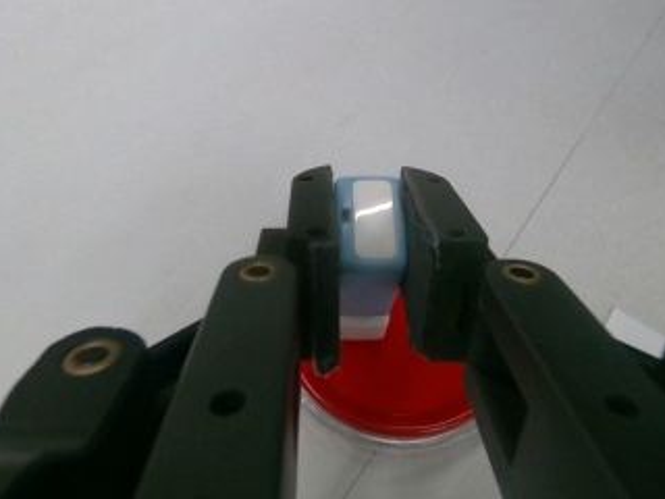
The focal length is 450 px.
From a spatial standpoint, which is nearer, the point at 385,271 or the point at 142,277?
the point at 385,271

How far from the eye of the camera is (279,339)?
63 millimetres

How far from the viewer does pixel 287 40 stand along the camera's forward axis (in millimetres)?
223

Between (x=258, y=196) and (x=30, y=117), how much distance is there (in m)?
0.12

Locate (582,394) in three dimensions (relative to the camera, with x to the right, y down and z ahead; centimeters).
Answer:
(3.0, 1.7, 5.3)

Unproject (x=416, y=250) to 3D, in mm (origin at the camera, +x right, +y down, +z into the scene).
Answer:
(17, 0, 93)

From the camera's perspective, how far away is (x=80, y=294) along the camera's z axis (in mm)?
161

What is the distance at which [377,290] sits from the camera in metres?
0.10

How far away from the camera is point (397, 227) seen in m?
0.10

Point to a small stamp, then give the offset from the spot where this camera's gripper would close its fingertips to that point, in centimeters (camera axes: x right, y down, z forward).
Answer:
(368,223), offset (0.3, -0.1, -0.6)

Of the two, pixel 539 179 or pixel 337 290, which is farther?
pixel 539 179

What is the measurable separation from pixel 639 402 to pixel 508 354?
1.9cm

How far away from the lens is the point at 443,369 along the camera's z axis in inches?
5.26

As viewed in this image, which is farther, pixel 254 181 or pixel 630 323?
pixel 254 181

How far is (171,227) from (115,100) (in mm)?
77

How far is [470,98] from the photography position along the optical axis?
0.20 metres

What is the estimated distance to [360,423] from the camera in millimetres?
124

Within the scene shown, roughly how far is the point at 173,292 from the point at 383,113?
116 millimetres
